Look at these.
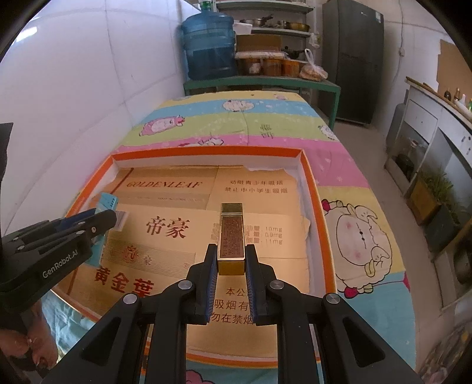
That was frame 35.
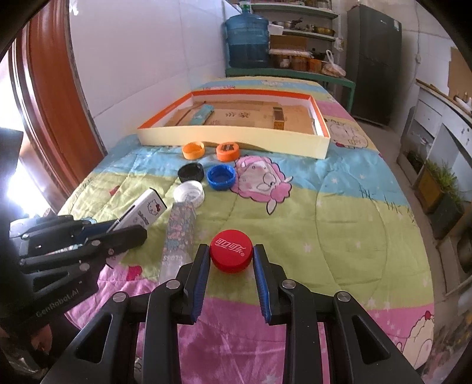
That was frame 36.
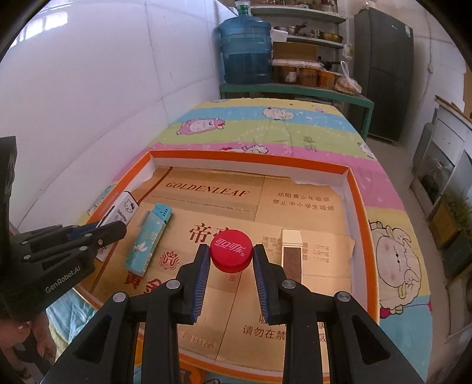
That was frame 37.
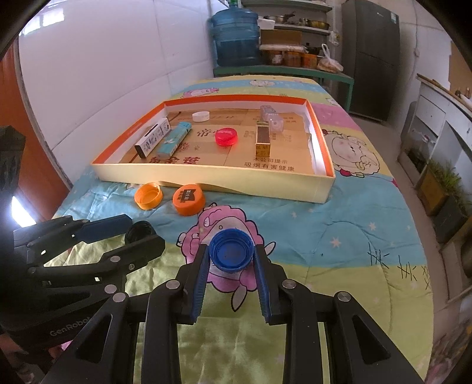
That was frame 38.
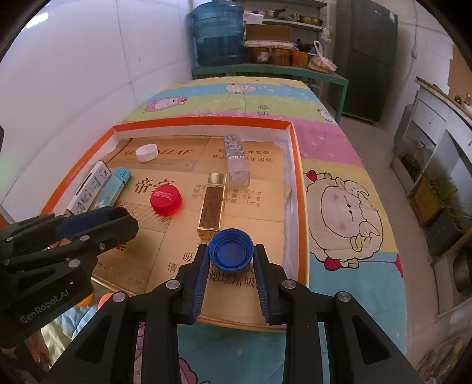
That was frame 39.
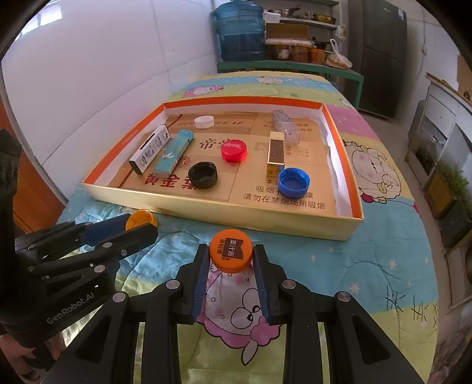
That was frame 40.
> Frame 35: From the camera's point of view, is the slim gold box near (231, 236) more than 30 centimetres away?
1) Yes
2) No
2
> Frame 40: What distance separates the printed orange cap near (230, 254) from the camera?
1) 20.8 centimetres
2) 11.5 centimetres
2
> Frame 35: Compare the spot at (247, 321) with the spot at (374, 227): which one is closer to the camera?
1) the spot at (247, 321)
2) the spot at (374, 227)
1
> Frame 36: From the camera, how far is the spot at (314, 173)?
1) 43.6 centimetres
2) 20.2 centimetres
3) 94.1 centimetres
2
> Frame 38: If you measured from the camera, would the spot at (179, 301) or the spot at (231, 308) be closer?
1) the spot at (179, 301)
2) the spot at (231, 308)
1
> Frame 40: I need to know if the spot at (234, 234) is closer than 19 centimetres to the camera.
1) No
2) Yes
2
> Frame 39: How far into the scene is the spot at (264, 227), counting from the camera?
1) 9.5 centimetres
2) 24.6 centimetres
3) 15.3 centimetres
3
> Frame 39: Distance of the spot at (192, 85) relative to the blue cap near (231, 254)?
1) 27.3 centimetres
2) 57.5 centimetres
2
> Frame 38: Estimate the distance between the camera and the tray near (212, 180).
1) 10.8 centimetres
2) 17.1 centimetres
2
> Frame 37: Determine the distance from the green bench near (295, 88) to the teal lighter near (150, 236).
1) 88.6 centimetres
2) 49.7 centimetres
1
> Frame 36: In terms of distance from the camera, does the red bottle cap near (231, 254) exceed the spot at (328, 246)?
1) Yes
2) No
2
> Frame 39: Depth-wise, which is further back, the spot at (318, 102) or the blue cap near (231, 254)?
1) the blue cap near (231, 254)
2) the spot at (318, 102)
2
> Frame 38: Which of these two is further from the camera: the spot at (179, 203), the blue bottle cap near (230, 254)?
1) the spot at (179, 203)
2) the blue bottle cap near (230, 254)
1
